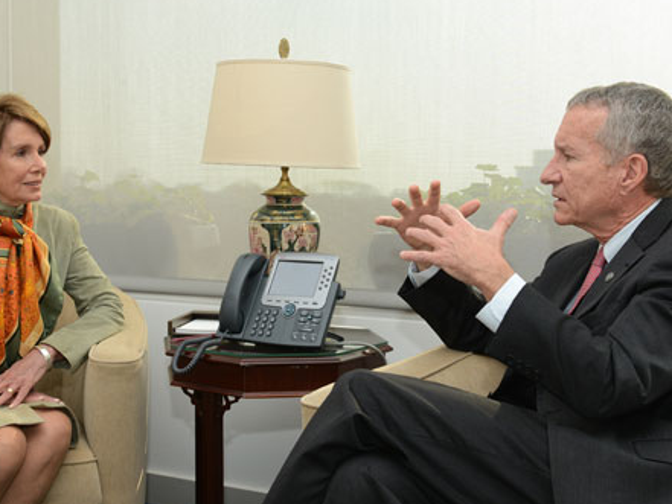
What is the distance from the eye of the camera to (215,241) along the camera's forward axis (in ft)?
10.4

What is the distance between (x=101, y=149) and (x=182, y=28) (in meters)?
0.52

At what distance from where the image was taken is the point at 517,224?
2.74 m

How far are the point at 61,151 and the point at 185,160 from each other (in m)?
0.51

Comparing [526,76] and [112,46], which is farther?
[112,46]

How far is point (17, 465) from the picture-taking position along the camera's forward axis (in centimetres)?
203

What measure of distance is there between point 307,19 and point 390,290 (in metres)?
0.88

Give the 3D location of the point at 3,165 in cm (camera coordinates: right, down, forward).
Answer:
(-82, -22, 231)

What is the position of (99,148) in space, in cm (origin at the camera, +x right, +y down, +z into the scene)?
(-83, -36, 330)

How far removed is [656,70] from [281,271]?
44.6 inches

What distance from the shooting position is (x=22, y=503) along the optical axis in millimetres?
2046

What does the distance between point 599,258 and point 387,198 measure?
1.00 meters

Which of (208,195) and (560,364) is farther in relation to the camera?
(208,195)

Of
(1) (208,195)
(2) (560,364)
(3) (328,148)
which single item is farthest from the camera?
(1) (208,195)

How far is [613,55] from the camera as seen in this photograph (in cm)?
260

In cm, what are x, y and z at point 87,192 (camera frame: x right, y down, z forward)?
(-89, -21, 334)

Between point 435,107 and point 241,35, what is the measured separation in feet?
2.28

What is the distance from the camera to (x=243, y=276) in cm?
234

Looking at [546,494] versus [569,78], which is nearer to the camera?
[546,494]

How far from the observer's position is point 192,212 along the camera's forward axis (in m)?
3.19

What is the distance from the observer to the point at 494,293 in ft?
5.75

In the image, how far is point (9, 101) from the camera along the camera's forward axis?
2352 mm

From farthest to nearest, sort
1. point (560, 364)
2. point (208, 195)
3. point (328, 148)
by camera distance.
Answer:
point (208, 195), point (328, 148), point (560, 364)
